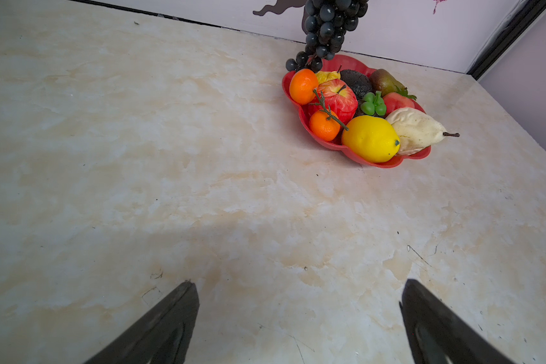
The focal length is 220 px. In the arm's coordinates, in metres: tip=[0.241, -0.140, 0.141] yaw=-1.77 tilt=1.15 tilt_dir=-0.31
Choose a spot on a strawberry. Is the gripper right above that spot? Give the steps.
Strawberry: pixel (395, 101)
Spot straight below the gripper: (262, 325)
Offset right in the picture ≈ 0.187 m
Offset up in the picture ≈ 0.289 m
Picture right, in the arm's axes = (cos(yaw), sin(yaw)) = (cos(-1.77), sin(-1.77)) = (-0.198, -0.980)
Picture up, in the arm's axes = (-sin(yaw), cos(yaw)) = (0.980, -0.198)
Move = offset right × picture right + offset up × picture up = 0.187 × (-0.198, -0.980) + 0.289 × (0.980, -0.198) = (0.246, -0.240) m
Goal = tip + move = (0.241, -0.140) + (0.246, -0.240) = (0.487, -0.380) m
Length of the move = √(0.246² + (-0.240)²) = 0.344 m
Lined up (within 0.02 m)? 0.344 ≥ 0.02, so no
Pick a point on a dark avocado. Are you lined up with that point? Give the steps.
Dark avocado: pixel (355, 81)
Spot straight below the gripper: (262, 325)
Offset right in the picture ≈ 0.125 m
Offset up in the picture ≈ 0.328 m
Picture right, in the arm's axes = (cos(yaw), sin(yaw)) = (cos(-1.77), sin(-1.77)) = (-0.198, -0.980)
Picture up, in the arm's axes = (-sin(yaw), cos(yaw)) = (0.980, -0.198)
Move = offset right × picture right + offset up × picture up = 0.125 × (-0.198, -0.980) + 0.328 × (0.980, -0.198) = (0.297, -0.187) m
Goal = tip + move = (0.241, -0.140) + (0.297, -0.187) = (0.538, -0.327) m
Length of the move = √(0.297² + (-0.187)²) = 0.351 m
Lined up (within 0.02 m)? 0.351 ≥ 0.02, so no
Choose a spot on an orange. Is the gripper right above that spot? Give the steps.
Orange: pixel (302, 85)
Spot straight below the gripper: (262, 325)
Offset right in the picture ≈ 0.021 m
Offset up in the picture ≈ 0.244 m
Picture right, in the arm's axes = (cos(yaw), sin(yaw)) = (cos(-1.77), sin(-1.77)) = (-0.198, -0.980)
Picture up, in the arm's axes = (-sin(yaw), cos(yaw)) = (0.980, -0.198)
Move = offset right × picture right + offset up × picture up = 0.021 × (-0.198, -0.980) + 0.244 × (0.980, -0.198) = (0.235, -0.069) m
Goal = tip + move = (0.241, -0.140) + (0.235, -0.069) = (0.476, -0.209) m
Length of the move = √(0.235² + (-0.069)²) = 0.245 m
Lined up (within 0.02 m)? 0.245 ≥ 0.02, so no
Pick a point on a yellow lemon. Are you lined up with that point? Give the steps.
Yellow lemon: pixel (371, 138)
Spot straight below the gripper: (262, 325)
Offset right in the picture ≈ 0.113 m
Offset up in the picture ≈ 0.183 m
Picture right, in the arm's axes = (cos(yaw), sin(yaw)) = (cos(-1.77), sin(-1.77)) = (-0.198, -0.980)
Picture up, in the arm's axes = (-sin(yaw), cos(yaw)) = (0.980, -0.198)
Move = offset right × picture right + offset up × picture up = 0.113 × (-0.198, -0.980) + 0.183 × (0.980, -0.198) = (0.157, -0.147) m
Goal = tip + move = (0.241, -0.140) + (0.157, -0.147) = (0.398, -0.287) m
Length of the move = √(0.157² + (-0.147)²) = 0.215 m
Lined up (within 0.02 m)? 0.215 ≥ 0.02, so no
